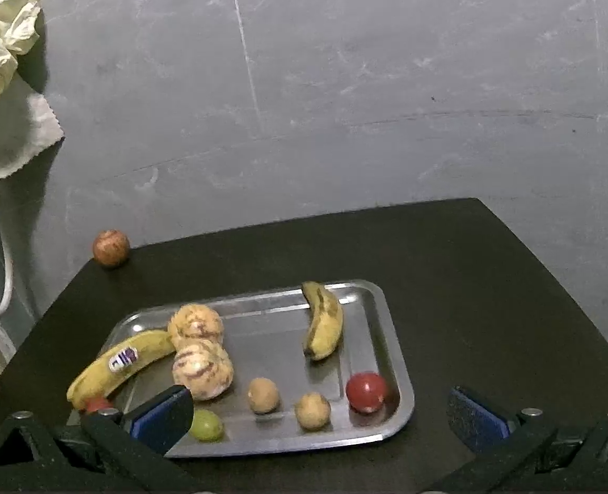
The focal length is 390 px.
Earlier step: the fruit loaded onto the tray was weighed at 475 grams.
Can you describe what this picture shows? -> A shiny tray of assorted fruit sits on a dark table against a grey wall, with dark gripper parts at the bottom corners.
Which is closer to the camera if you compare the point at [110, 247] and the metal tray at [397, 363]? Return JSON. -> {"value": "metal tray"}
Say the depth of the surface at [162, 362]. (in m) Return JSON. -> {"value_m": 0.377}
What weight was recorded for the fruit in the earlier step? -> The recorded weight was 475 grams.
what is distance of the green fruit at [206, 425] to the camera
(in m) Return JSON. -> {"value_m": 0.287}
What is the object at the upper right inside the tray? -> It is a small yellow banana with dark marks on its skin.
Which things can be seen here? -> Tray, bananas, striped round fruits, small brown fruits, red fruit, green fruit, table, gripper parts
